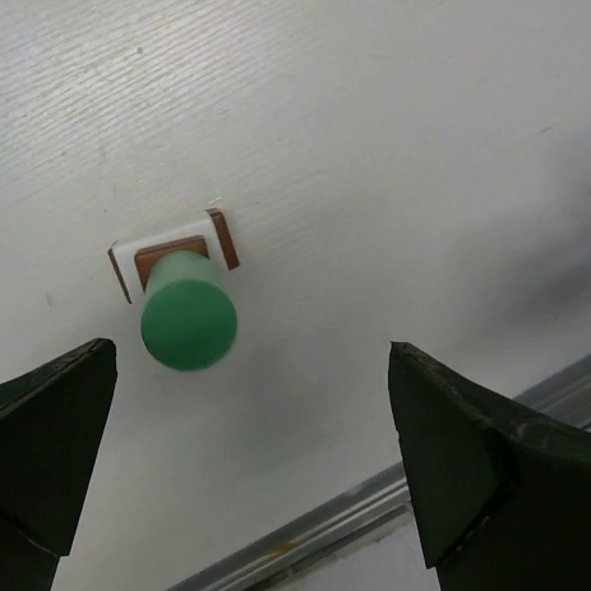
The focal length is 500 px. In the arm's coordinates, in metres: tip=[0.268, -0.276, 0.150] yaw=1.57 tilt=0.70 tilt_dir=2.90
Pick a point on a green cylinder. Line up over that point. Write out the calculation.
Green cylinder: pixel (190, 315)
Going straight down, the gripper lands at: (246, 345)
Gap right in the image ≈ -0.017 m
Gap up in the image ≈ 0.010 m
Image right, in the arm's axes = (cos(yaw), sin(yaw)) = (cos(1.57), sin(1.57)) = (0.001, 1.000)
Image up, in the arm's axes = (-sin(yaw), cos(yaw)) = (-1.000, 0.001)
Move = gap right × image right + gap up × image up = -0.017 × (0.001, 1.000) + 0.010 × (-1.000, 0.001) = (-0.010, -0.017) m
New position = tip + move = (0.268, -0.276) + (-0.010, -0.017) = (0.258, -0.293) m
Distance to move = √((-0.010)² + (-0.017)²) = 0.01972 m
Lined up before the move (within 0.02 m)? 0.01972 < 0.02, so yes
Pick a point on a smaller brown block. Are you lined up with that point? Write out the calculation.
Smaller brown block: pixel (147, 258)
Going straight down, the gripper lands at: (246, 345)
Gap right in the image ≈ -0.031 m
Gap up in the image ≈ 0.020 m
Image right, in the arm's axes = (cos(yaw), sin(yaw)) = (cos(1.57), sin(1.57)) = (0.001, 1.000)
Image up, in the arm's axes = (-sin(yaw), cos(yaw)) = (-1.000, 0.001)
Move = gap right × image right + gap up × image up = -0.031 × (0.001, 1.000) + 0.020 × (-1.000, 0.001) = (-0.020, -0.031) m
New position = tip + move = (0.268, -0.276) + (-0.020, -0.031) = (0.248, -0.307) m
Distance to move = √((-0.020)² + (-0.031)²) = 0.037 m
Lined up (within 0.02 m)? 0.037 ≥ 0.02, so no
